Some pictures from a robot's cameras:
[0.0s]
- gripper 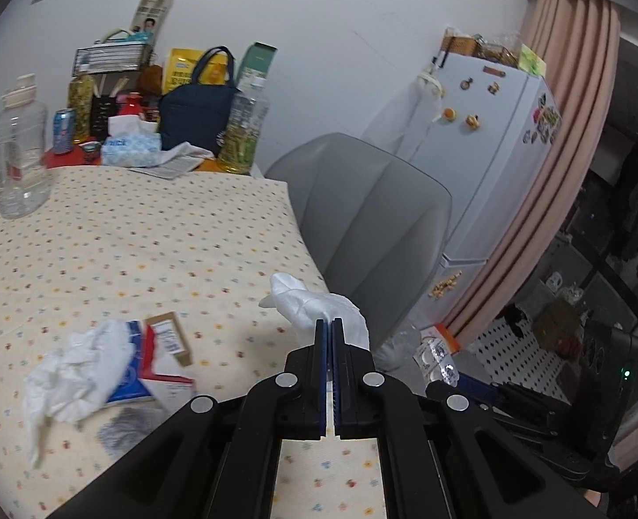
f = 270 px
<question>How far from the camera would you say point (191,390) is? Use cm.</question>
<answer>17.8 cm</answer>
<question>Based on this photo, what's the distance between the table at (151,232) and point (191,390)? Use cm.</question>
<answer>24.8 cm</answer>
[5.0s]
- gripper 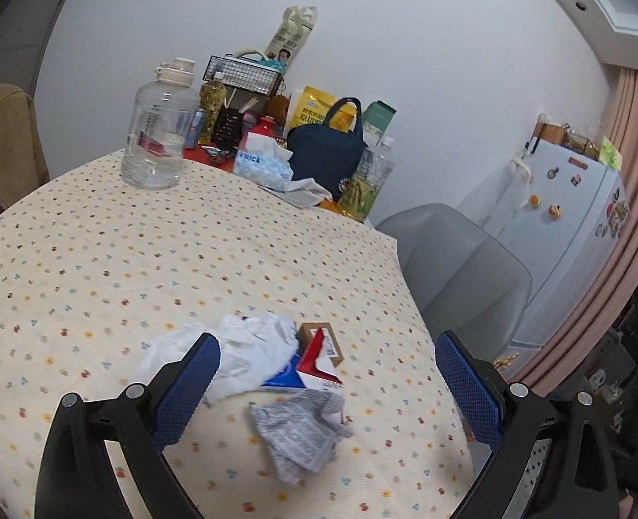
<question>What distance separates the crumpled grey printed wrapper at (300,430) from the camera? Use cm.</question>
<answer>15.6 cm</answer>
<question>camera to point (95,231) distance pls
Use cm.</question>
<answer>25.4 cm</answer>
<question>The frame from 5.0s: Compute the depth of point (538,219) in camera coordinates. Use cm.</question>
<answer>86.8 cm</answer>
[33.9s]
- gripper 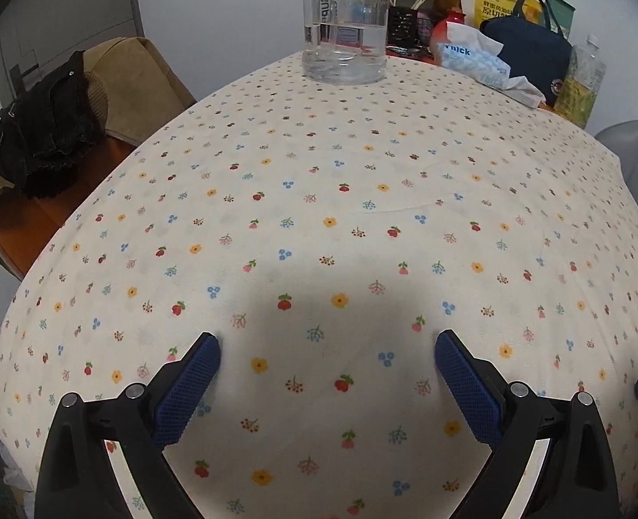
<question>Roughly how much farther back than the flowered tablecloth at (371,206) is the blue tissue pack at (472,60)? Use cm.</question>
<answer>16.5 cm</answer>
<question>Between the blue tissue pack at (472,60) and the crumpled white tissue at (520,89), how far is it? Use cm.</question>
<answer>15.3 cm</answer>
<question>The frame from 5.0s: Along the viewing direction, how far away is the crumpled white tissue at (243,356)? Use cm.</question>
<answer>19.1 cm</answer>
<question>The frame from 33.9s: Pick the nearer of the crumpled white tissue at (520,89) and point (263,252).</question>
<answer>Point (263,252)</answer>
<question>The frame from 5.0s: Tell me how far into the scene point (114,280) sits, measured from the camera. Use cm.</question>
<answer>22.0 cm</answer>
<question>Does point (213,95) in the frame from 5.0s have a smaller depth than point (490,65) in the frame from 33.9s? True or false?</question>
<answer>False</answer>
